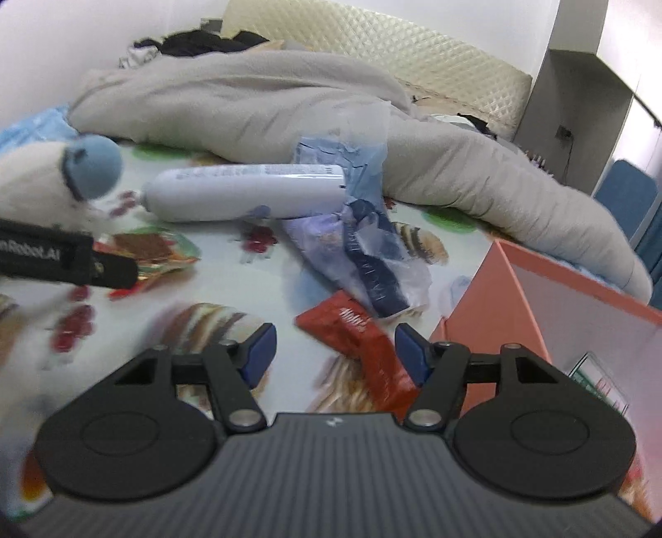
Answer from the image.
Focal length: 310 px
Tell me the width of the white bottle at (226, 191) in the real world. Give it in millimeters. 55 mm
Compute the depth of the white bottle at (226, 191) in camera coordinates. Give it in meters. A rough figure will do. Approximately 0.30 m.
